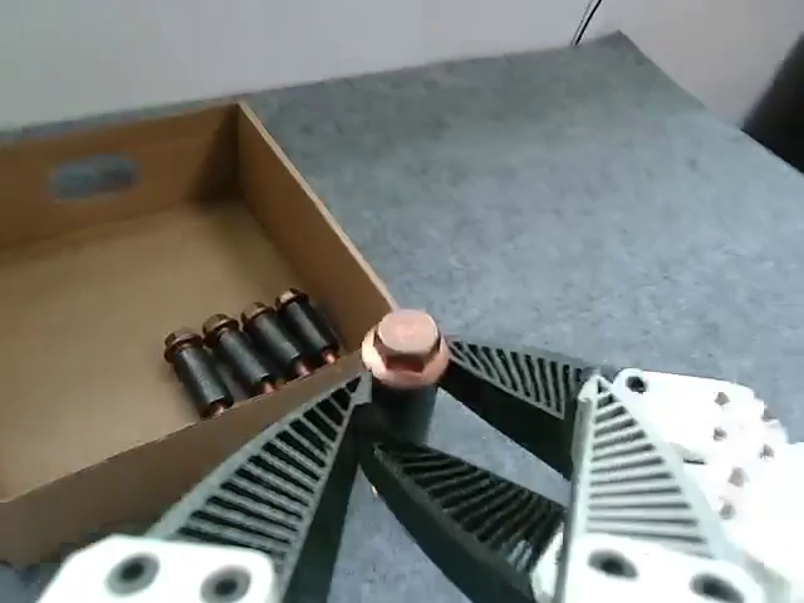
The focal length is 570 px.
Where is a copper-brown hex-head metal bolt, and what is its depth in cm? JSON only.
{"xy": [403, 351], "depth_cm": 11.9}
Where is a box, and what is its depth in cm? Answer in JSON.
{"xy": [191, 222], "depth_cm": 34.6}
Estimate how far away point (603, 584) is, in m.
0.069
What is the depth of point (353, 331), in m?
0.285
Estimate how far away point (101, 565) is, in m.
0.073
